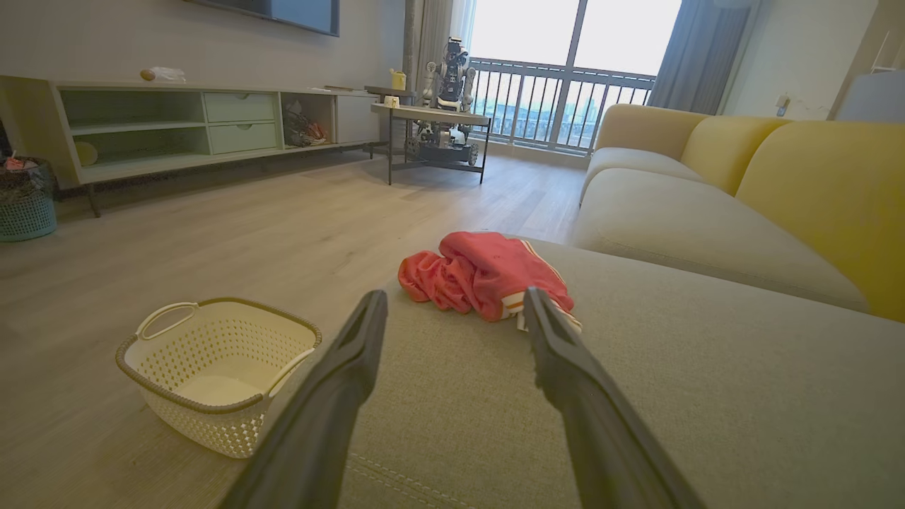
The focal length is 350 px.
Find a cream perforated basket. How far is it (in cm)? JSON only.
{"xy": [208, 366], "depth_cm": 72.2}
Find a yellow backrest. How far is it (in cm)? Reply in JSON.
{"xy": [824, 175], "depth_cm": 93.2}
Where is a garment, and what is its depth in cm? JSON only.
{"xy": [479, 278], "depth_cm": 35.2}
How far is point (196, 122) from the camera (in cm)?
161.0
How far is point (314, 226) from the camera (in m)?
1.52
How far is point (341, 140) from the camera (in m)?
2.51
